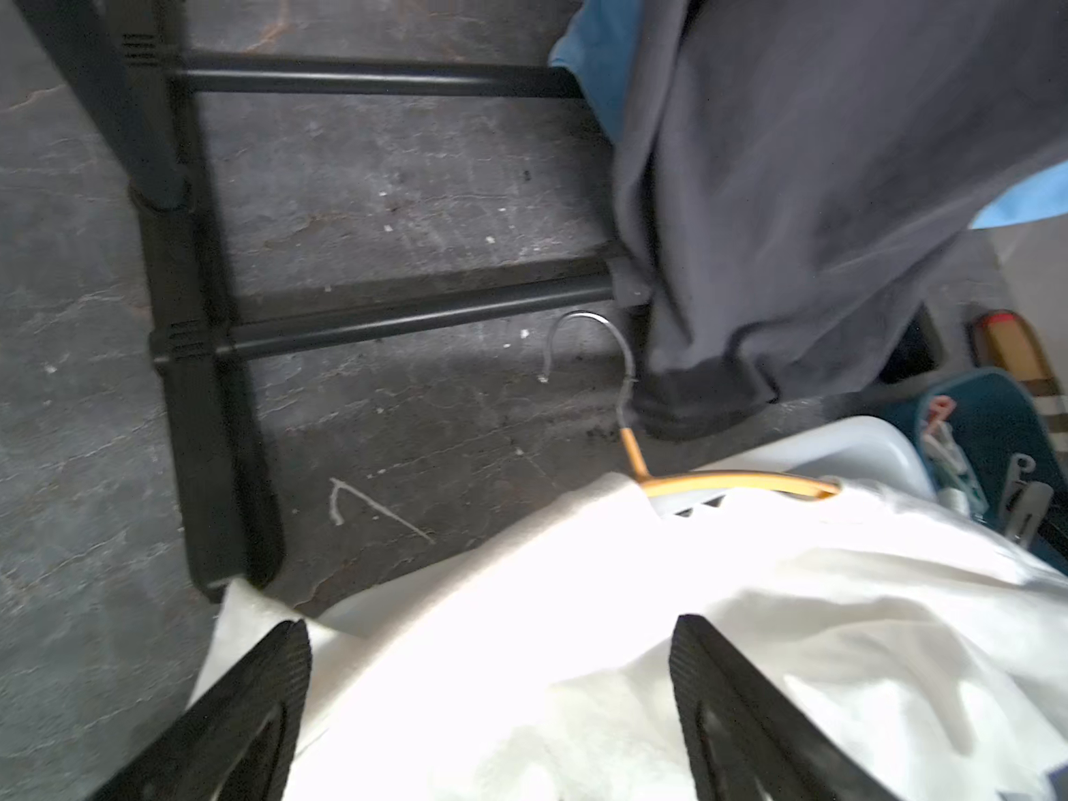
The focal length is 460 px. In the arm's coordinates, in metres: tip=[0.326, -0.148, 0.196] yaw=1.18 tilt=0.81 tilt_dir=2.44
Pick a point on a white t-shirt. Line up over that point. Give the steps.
White t-shirt: at (618, 636)
Where the gripper would land: (437, 610)
Gap right in the picture ≈ 0.085 m
Gap up in the picture ≈ -0.018 m
Picture right, in the arm's axes = (cos(yaw), sin(yaw)) = (cos(1.18), sin(1.18)) = (0.381, 0.925)
Picture up, in the arm's axes = (-sin(yaw), cos(yaw)) = (-0.925, 0.381)
Move = gap right * picture right + gap up * picture up = 0.085 * (0.381, 0.925) + (-0.018) * (-0.925, 0.381) = (0.049, 0.072) m
Target = tip + move = (0.326, -0.148) + (0.049, 0.072) = (0.375, -0.076) m
Distance to move = sqrt(0.049^2 + 0.072^2) = 0.087 m
Lined up to begin with (within 0.02 m)? 0.087 >= 0.02, so no
